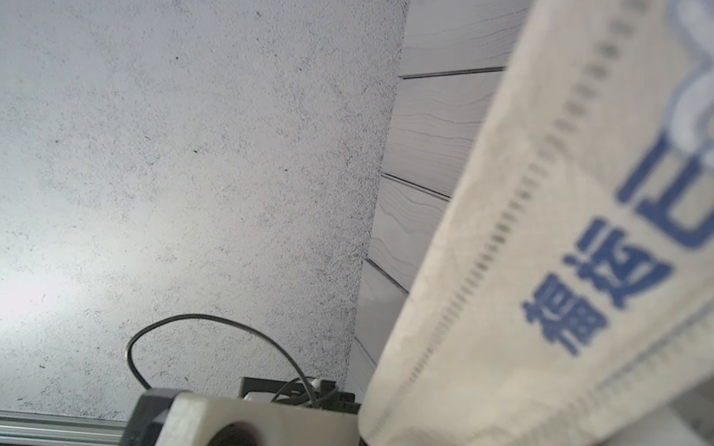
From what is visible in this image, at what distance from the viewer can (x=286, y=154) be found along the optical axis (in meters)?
0.58

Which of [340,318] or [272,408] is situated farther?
[340,318]

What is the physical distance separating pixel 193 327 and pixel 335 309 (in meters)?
0.20

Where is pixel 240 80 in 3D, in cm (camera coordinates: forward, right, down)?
(55.7, -14.6, -17.1)

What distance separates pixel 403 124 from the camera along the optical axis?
56.9 centimetres

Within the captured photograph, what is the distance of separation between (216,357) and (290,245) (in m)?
0.20

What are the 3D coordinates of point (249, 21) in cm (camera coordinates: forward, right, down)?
(54.5, -13.0, -23.6)

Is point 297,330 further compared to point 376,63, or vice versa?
point 297,330

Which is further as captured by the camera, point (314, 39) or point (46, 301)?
point (46, 301)

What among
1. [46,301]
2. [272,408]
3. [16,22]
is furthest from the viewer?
[46,301]

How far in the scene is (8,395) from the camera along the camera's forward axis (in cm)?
62.8

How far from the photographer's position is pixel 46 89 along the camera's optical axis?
54.9cm

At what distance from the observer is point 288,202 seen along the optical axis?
23.32 inches

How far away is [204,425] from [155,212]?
0.52 metres

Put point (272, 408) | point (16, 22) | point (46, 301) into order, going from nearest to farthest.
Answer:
point (272, 408) → point (16, 22) → point (46, 301)

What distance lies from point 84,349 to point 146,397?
1.979 feet

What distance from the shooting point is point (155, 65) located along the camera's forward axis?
1.804 feet

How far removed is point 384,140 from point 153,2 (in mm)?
318

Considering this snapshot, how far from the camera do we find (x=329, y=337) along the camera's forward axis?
63.9 cm

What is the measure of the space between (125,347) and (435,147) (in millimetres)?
518

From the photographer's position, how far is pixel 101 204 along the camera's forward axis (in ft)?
1.90

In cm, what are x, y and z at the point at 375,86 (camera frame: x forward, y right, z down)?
(56.5, 3.0, -17.2)

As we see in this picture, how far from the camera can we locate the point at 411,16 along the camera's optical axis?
540mm
